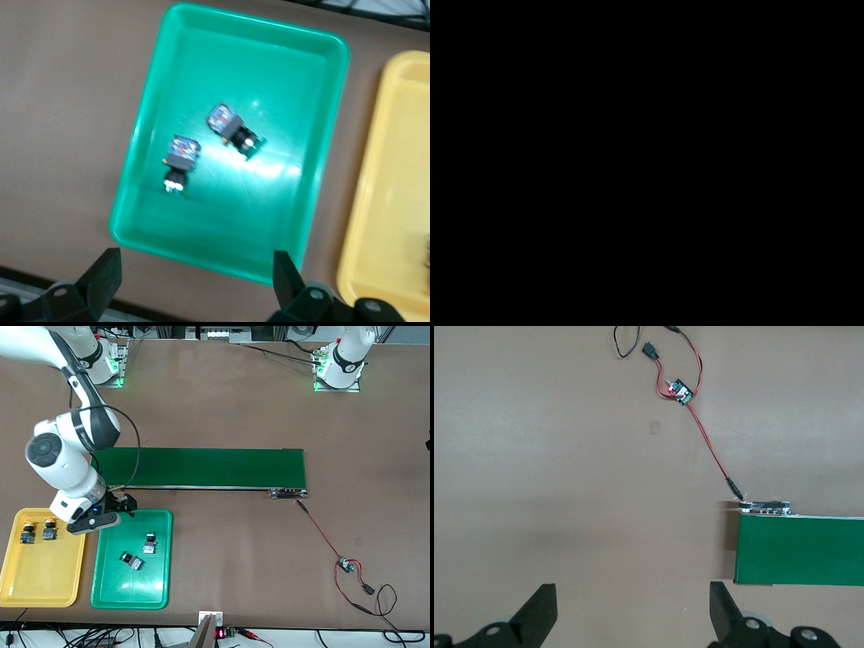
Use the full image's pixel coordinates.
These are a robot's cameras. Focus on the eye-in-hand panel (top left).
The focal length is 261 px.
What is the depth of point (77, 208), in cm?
36.6
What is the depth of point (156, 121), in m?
0.367
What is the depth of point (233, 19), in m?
0.341
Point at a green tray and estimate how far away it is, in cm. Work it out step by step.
Location: (201, 60)
Edge pixels: (199, 267), (263, 19)
Span in pixels = √((263 − 199)² + (267 − 19)²) = 256 px
True span ≈ 33.1 cm
Distance from the camera = focal length × true span ÷ span in pixels = 261 × 33.1 ÷ 256 = 33.7 cm
